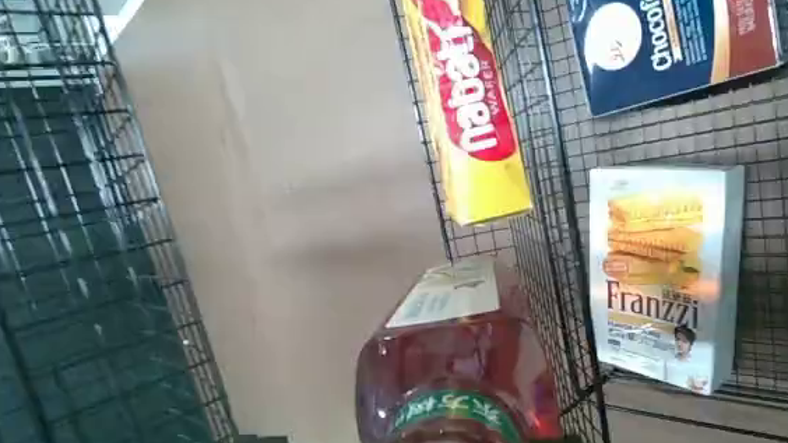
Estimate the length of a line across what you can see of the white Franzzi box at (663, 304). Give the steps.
True span ≈ 15.5 cm
Opposite edges: (662, 381), (667, 169)
Apparent span = √((667 − 662)² + (381 − 169)²) = 212 px
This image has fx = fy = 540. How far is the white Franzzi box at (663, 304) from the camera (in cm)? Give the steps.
Depth = focal length × true span / apparent span = 540 × 15.5 / 212 = 39.5 cm
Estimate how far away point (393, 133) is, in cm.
61.9
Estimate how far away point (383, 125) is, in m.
0.628
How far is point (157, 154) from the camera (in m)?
1.235
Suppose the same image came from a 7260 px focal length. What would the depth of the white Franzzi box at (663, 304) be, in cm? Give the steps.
Depth = focal length × true span / apparent span = 7260 × 15.5 / 212 = 530.8 cm
